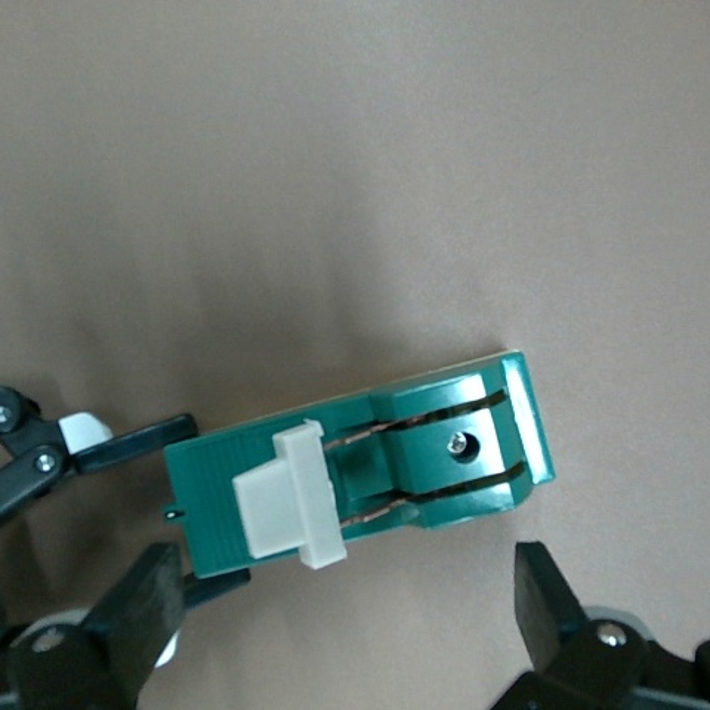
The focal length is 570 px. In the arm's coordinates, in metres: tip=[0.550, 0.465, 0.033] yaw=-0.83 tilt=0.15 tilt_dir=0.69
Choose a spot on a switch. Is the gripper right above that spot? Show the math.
Switch: at (397, 460)
Going straight down, the gripper lands at: (347, 565)
Error right in the image ≈ 0.014 m
Error up in the image ≈ 0.029 m
Image right, in the arm's axes = (cos(yaw), sin(yaw)) = (cos(-0.83), sin(-0.83)) = (0.675, -0.738)
Image up, in the arm's axes = (-sin(yaw), cos(yaw)) = (0.738, 0.675)
Move = error right * image right + error up * image up = 0.014 * (0.675, -0.738) + 0.029 * (0.738, 0.675) = (0.031, 0.009) m
New position = tip + move = (0.550, 0.465) + (0.031, 0.009) = (0.581, 0.474) m
Distance to move = sqrt(0.031^2 + 0.009^2) = 0.032 m
Lined up (within 0.02 m)? 0.032 >= 0.02, so no
